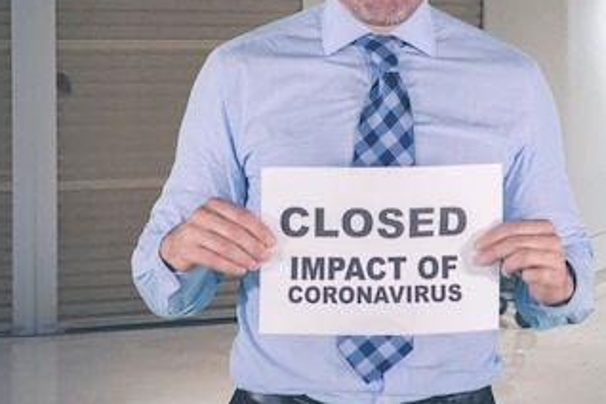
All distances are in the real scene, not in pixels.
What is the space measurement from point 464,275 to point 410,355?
128 millimetres

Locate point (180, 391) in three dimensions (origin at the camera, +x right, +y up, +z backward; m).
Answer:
(-0.56, -0.87, -6.69)

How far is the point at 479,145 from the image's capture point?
1869 millimetres

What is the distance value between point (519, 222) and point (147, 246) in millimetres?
468

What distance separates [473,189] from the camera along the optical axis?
176cm

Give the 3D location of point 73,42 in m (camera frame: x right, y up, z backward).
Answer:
(-1.32, 0.91, -8.25)

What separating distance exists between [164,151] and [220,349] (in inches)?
52.9

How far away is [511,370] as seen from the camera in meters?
7.12

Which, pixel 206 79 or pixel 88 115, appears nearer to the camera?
pixel 206 79

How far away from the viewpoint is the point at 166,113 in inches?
334

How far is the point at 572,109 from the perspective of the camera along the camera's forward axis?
9732 millimetres

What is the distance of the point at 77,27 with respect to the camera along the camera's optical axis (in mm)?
8257

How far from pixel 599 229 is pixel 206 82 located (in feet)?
28.8

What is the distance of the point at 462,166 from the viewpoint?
1.75 metres

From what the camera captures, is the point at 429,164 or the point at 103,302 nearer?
the point at 429,164

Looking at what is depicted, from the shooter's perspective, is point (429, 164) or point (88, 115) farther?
point (88, 115)

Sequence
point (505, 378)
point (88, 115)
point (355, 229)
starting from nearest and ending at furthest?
point (355, 229) < point (505, 378) < point (88, 115)

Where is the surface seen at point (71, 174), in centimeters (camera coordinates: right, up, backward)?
(-133, 16, -832)

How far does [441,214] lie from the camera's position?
1.77m

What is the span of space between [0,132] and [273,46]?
6521 millimetres

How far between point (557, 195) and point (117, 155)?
6.66 meters

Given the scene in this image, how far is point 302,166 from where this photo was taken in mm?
1820

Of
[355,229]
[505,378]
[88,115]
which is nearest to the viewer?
[355,229]
